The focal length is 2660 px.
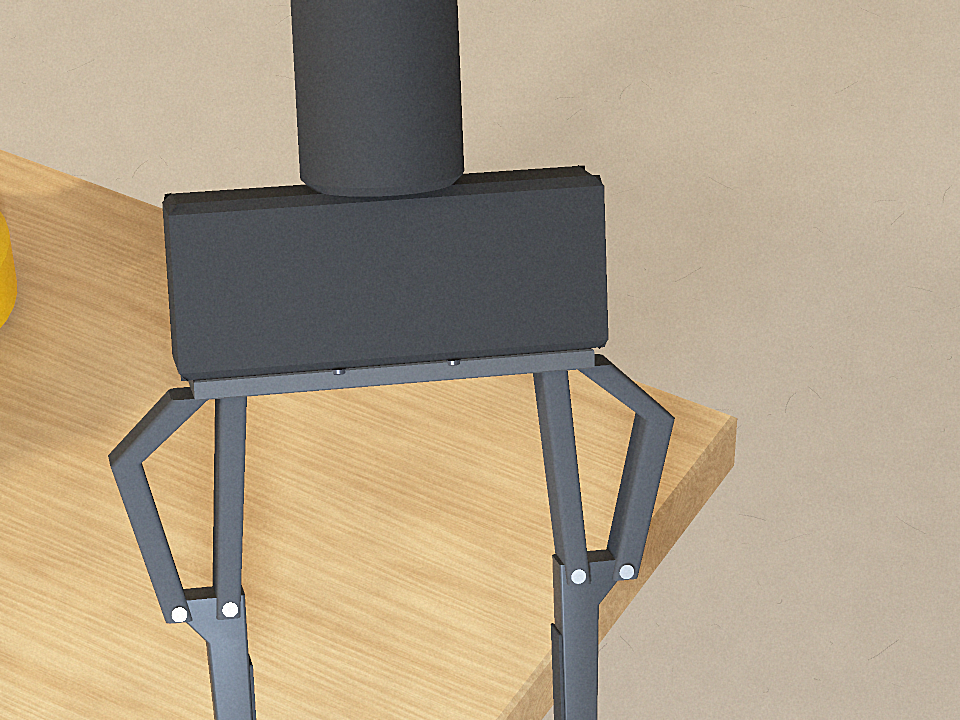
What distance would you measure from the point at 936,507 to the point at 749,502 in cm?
15.6

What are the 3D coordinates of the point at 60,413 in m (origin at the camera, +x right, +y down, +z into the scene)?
(-0.171, 0.022, 1.084)

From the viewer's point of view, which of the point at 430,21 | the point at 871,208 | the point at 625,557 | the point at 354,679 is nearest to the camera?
the point at 430,21

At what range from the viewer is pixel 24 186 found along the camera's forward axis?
1.204 metres

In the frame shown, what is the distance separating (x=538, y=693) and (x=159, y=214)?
0.324 m

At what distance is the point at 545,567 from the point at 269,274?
0.282 m

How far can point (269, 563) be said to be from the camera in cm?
101.7

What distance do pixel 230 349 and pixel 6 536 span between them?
0.962 ft

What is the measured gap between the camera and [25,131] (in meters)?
2.656

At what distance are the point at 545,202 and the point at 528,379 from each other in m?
0.326

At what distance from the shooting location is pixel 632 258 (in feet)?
8.166

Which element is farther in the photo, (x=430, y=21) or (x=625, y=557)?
(x=625, y=557)

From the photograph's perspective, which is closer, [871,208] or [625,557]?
[625,557]

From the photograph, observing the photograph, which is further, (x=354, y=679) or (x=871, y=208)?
(x=871, y=208)

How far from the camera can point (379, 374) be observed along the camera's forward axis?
0.779 m

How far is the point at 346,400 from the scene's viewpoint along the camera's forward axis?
108.9 cm

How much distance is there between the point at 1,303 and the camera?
1116mm

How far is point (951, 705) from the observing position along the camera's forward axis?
205.7 cm

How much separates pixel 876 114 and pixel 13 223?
1.610 meters

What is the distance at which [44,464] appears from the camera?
1.061m

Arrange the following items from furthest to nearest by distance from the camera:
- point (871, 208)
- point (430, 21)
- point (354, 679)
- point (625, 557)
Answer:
point (871, 208), point (354, 679), point (625, 557), point (430, 21)

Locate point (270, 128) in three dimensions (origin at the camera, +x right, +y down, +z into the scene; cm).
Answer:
(-20.9, -23.1, 265.6)

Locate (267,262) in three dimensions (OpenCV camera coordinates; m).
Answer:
(-0.061, -0.028, 0.764)
